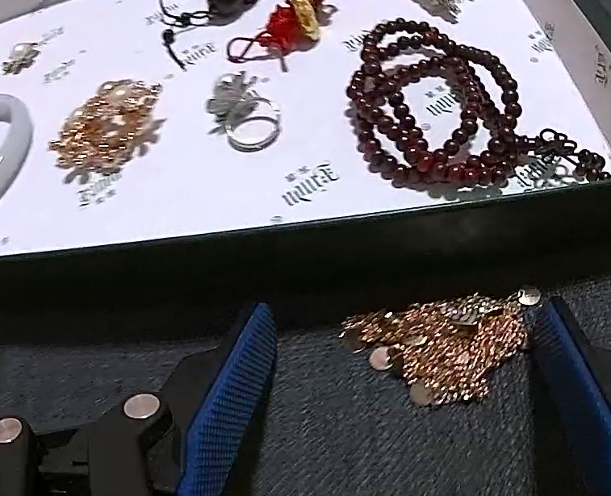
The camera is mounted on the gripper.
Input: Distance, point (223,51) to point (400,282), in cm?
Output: approx. 13.0 centimeters
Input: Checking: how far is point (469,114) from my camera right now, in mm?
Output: approx. 150 millimeters
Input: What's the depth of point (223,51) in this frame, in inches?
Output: approx. 7.9 inches
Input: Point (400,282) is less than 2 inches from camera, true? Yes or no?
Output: no
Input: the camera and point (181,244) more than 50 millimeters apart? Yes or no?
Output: yes
